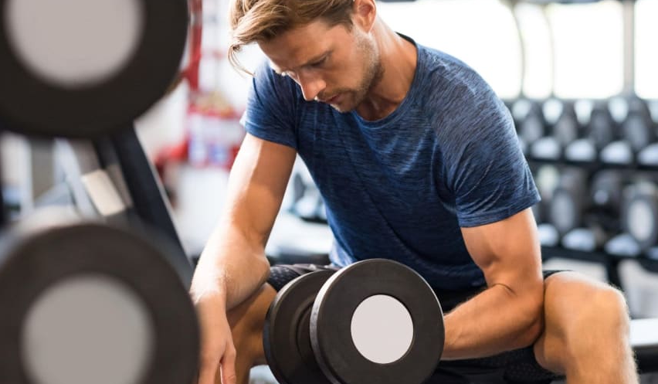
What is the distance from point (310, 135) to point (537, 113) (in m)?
3.51

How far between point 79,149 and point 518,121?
3460 mm

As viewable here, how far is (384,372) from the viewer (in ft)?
4.26

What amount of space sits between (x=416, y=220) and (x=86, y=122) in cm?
118

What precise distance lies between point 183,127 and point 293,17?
592 cm

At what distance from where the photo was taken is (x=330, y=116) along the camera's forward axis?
182cm

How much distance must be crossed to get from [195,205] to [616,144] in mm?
3236

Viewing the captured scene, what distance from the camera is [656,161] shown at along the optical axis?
15.3 feet

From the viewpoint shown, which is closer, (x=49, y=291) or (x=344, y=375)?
(x=49, y=291)

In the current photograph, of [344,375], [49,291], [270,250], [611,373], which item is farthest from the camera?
[270,250]

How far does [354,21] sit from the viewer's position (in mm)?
1702

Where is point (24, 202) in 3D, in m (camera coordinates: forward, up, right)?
(4.76, -0.05, -1.40)

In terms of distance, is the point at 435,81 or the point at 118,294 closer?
the point at 118,294

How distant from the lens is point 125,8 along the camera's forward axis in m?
0.67

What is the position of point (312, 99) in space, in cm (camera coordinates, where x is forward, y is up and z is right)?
(170, 15, -3)

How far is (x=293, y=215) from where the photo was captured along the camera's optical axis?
5538 mm

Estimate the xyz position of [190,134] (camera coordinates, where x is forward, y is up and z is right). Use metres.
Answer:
(6.22, 0.34, -0.84)

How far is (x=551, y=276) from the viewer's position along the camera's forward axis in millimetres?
1691

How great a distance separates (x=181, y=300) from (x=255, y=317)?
0.97 m

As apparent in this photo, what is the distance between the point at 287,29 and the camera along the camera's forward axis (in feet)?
5.36

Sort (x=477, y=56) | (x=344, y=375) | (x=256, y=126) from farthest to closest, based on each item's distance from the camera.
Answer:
(x=477, y=56), (x=256, y=126), (x=344, y=375)

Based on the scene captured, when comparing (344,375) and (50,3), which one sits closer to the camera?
(50,3)

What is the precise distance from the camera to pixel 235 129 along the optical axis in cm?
584
